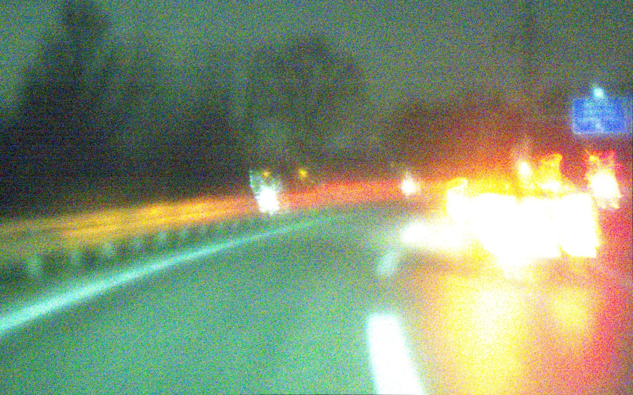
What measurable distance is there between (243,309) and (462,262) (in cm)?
445

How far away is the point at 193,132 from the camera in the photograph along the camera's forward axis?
142 ft

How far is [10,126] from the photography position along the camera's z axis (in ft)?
94.4

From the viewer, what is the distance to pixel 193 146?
43.5 metres

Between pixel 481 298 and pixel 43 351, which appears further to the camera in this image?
pixel 481 298

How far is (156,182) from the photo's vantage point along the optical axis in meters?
35.4

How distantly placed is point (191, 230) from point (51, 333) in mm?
15823

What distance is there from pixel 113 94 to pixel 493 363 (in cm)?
3198

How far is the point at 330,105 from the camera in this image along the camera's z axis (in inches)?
2504

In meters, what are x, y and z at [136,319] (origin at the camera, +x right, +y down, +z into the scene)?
(-1.90, 1.34, 12.04)

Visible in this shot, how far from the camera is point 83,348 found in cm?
997

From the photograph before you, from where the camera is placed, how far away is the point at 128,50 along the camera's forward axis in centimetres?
4100

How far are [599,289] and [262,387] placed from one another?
9.00 m

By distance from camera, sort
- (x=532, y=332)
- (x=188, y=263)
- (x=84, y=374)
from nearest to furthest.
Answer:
(x=84, y=374), (x=532, y=332), (x=188, y=263)

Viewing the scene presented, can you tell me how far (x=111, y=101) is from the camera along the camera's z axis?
4215cm

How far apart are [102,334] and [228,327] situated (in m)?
1.47

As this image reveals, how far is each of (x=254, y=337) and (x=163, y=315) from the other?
1905mm

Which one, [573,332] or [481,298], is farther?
[481,298]

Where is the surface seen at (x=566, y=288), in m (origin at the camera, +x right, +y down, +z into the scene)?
(3.64, 1.36, 16.35)

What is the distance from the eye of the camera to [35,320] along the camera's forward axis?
1196cm

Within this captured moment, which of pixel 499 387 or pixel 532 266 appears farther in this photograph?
pixel 532 266

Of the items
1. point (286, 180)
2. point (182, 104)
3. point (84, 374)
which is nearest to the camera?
point (84, 374)

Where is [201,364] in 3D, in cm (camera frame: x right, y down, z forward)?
(-92, 138, 919)
